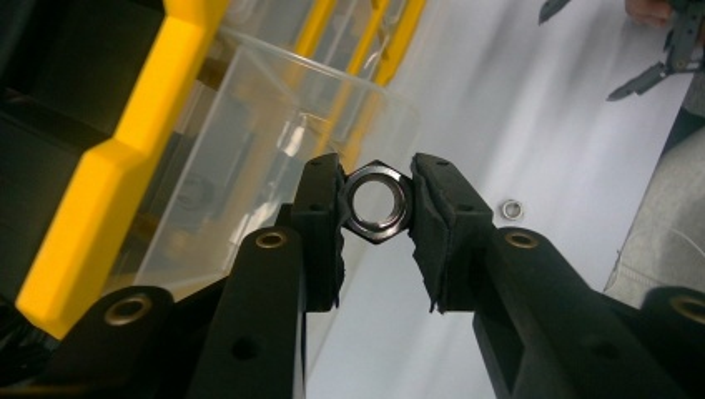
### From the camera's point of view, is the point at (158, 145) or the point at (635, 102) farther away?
point at (635, 102)

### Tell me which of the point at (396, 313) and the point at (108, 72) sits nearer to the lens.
point at (108, 72)

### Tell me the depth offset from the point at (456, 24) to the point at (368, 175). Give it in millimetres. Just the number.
-320

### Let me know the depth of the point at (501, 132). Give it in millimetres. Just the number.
405

